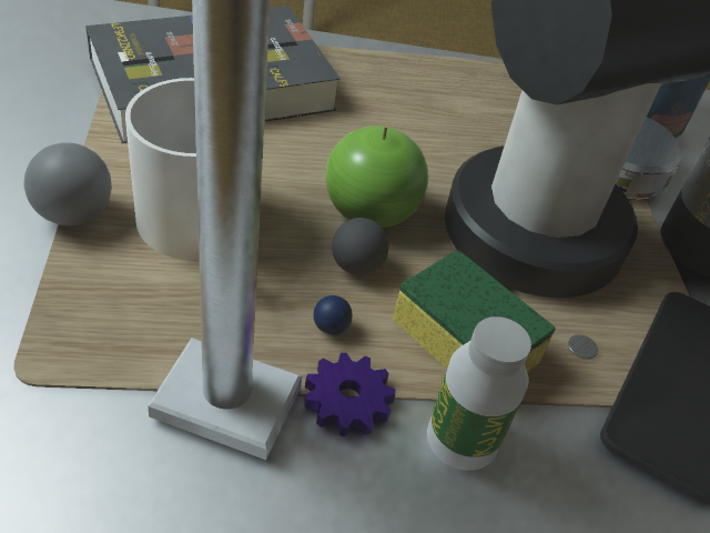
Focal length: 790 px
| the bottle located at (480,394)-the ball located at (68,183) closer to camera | The bottle. |
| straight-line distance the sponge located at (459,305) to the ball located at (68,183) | 26.6 centimeters. |
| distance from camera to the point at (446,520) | 43.7 centimeters. |
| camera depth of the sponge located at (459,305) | 49.8 centimeters. |
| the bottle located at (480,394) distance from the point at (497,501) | 7.7 centimeters. |
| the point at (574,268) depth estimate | 54.1 centimeters. |
